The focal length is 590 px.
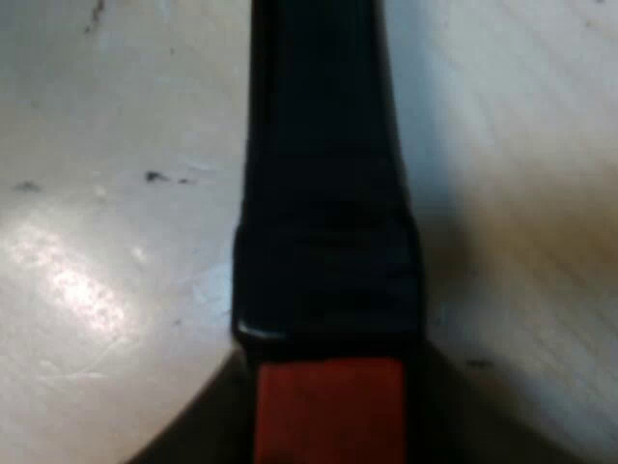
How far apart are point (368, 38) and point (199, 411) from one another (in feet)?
0.243

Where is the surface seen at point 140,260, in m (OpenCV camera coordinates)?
(-0.037, 0.004, 0.123)

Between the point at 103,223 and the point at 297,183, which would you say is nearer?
the point at 297,183

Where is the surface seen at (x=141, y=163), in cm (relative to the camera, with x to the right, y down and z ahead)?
(-3.7, -1.6, 12.4)

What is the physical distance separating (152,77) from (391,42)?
51 mm

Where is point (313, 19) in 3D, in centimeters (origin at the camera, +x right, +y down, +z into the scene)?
(-0.1, -4.2, 11.2)

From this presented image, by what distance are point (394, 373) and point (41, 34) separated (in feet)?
0.333

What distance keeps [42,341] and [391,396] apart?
7.8cm

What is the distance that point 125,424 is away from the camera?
12.3 cm

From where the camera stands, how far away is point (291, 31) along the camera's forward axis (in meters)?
0.111

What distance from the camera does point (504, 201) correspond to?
12.6cm

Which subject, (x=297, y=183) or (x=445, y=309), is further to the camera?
(x=445, y=309)

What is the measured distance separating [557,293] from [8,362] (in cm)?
11.6

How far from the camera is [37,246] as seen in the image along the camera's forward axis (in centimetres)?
12.4

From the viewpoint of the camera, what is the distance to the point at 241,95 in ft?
0.408

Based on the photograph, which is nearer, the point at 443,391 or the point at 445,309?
the point at 443,391

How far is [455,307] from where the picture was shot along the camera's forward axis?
4.92 inches

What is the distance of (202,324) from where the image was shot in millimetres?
123

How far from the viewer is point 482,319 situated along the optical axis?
0.125 m

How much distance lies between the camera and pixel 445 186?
126mm
